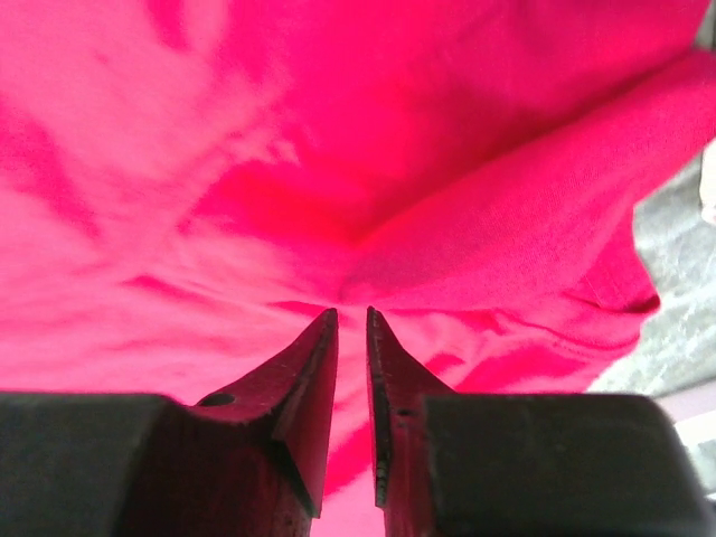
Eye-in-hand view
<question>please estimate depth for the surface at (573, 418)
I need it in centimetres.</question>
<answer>3.3</answer>
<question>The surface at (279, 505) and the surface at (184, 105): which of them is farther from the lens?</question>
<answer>surface at (184, 105)</answer>
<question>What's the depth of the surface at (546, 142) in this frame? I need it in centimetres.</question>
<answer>14.3</answer>
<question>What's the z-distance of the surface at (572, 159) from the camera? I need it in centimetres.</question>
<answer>13.7</answer>
